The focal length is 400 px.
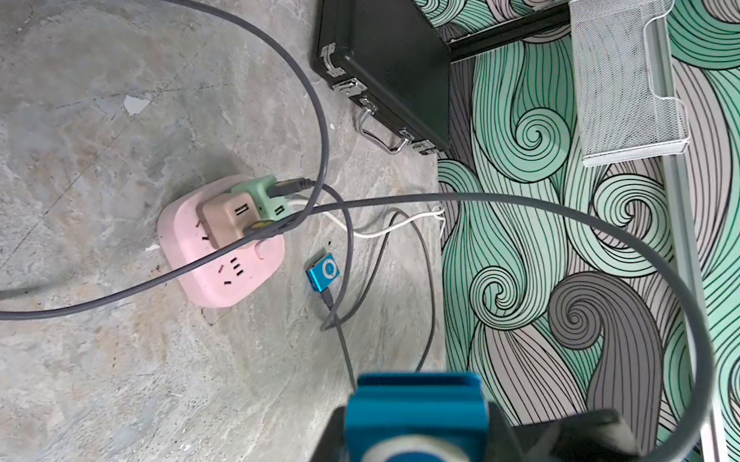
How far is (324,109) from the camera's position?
0.538 metres

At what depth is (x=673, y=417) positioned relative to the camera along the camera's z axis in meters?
0.604

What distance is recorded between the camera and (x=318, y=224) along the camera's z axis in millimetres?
519

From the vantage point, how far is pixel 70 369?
31.5 cm

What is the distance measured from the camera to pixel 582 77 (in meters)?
0.624

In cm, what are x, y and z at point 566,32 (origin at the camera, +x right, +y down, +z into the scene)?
(38.5, -36.5, 72.3)

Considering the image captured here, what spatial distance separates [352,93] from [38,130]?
1.115ft

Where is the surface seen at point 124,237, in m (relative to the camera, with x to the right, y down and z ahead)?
(-0.190, 0.003, 0.345)

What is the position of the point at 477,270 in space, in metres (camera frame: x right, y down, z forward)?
(0.220, 0.073, 0.808)

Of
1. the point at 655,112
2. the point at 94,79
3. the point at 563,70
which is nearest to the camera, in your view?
the point at 94,79

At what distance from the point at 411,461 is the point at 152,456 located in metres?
0.342

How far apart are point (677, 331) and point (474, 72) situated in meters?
0.587

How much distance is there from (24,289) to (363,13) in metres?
0.433

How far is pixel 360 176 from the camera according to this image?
597 mm

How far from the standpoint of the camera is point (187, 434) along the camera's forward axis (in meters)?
0.377

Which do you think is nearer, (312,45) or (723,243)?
(312,45)

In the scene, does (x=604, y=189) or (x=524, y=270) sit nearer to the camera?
(x=604, y=189)

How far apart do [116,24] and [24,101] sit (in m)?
0.093

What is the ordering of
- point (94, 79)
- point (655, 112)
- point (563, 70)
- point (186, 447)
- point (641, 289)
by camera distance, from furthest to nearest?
point (563, 70) → point (641, 289) → point (655, 112) → point (186, 447) → point (94, 79)

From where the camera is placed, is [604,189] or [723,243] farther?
[604,189]

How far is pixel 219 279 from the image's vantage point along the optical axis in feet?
1.226

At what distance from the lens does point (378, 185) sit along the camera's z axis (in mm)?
629

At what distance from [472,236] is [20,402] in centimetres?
68.5
